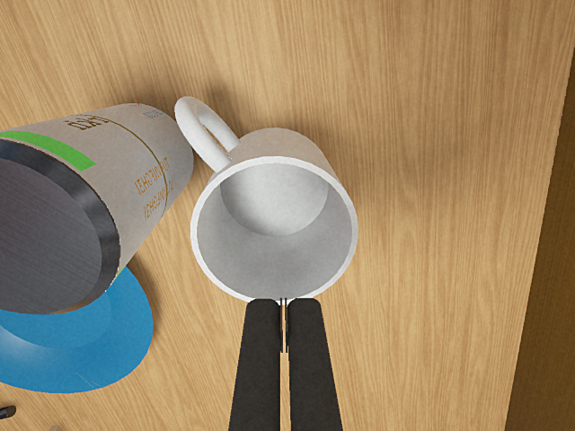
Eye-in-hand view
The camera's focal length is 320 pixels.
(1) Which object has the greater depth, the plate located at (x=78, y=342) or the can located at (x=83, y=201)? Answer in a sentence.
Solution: The plate is further away.
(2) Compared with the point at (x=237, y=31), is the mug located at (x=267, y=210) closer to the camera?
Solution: No.
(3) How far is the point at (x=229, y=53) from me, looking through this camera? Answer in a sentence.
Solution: I'd estimate 19.3 cm.
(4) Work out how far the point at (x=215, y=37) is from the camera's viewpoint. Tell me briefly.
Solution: About 18.9 cm.
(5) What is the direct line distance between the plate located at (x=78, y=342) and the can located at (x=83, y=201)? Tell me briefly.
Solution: Approximately 23.6 cm.
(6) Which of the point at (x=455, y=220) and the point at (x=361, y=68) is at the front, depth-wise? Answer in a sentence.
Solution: The point at (x=361, y=68) is nearer.
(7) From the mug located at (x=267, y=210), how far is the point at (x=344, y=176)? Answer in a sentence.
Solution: It's about 6.0 cm.
